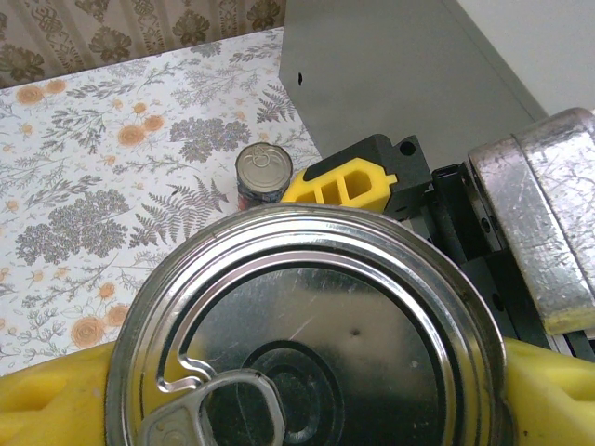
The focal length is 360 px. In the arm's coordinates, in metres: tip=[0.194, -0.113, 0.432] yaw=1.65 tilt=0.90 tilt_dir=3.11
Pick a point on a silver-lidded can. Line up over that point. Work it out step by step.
Silver-lidded can: at (263, 164)
Going straight down, the gripper lands at: (307, 356)
Offset right in the image: about -0.011 m
Offset up in the image: about 0.261 m
Image right, in the arm's axes = (cos(yaw), sin(yaw)) = (cos(1.65), sin(1.65)) = (-0.079, 0.997)
Image up, in the arm's axes = (-sin(yaw), cos(yaw)) = (-0.997, -0.079)
Move = offset right * image right + offset up * image up = -0.011 * (-0.079, 0.997) + 0.261 * (-0.997, -0.079) = (-0.259, -0.032) m
Goal = tip + move = (0.194, -0.113) + (-0.259, -0.032) = (-0.065, -0.145) m
Distance to move = sqrt((-0.259)^2 + (-0.032)^2) = 0.261 m
Lined up already (within 0.02 m)? 0.261 >= 0.02, so no
